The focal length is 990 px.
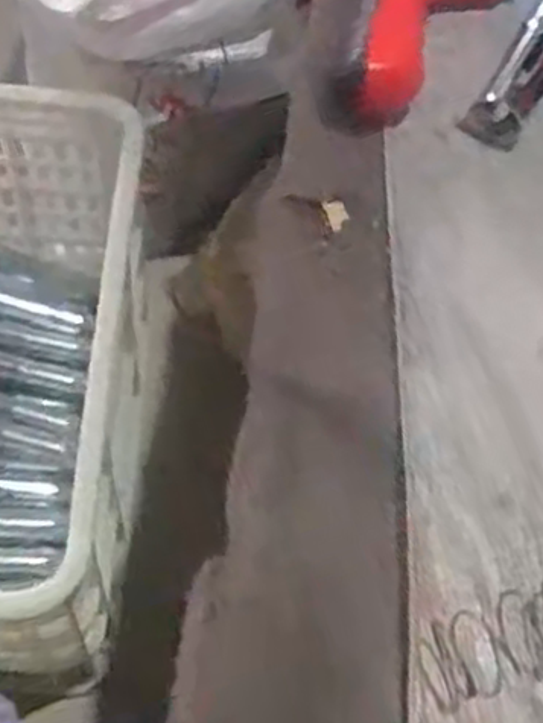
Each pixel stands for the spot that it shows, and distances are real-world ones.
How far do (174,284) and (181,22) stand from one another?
0.393 metres

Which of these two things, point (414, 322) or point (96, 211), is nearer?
point (414, 322)

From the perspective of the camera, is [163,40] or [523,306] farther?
[163,40]

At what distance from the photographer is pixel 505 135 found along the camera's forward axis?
481 millimetres

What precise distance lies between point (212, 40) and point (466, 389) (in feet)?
1.595

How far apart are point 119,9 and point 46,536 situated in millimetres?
460

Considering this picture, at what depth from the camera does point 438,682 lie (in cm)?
37.6

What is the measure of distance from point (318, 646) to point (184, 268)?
0.766 meters

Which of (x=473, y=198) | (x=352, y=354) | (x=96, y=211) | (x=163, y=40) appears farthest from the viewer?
(x=96, y=211)

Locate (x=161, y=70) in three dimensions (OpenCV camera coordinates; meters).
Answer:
(-0.094, -0.252, 0.831)

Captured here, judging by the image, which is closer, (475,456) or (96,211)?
(475,456)

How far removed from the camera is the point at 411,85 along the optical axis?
465 mm

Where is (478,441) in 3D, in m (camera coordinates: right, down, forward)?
(0.080, 0.029, 0.416)

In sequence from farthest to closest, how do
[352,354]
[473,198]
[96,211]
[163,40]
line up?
[96,211] > [163,40] > [473,198] > [352,354]

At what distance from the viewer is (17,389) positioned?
957mm

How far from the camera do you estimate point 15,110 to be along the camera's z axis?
0.817 meters

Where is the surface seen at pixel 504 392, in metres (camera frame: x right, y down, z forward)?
(0.093, 0.011, 0.426)

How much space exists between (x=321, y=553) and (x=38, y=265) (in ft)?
2.312

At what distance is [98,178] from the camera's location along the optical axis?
0.903 m

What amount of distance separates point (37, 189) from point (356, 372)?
595mm

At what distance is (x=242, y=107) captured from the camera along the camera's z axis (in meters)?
0.896

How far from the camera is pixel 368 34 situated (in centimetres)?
45.6

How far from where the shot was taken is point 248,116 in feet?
2.999
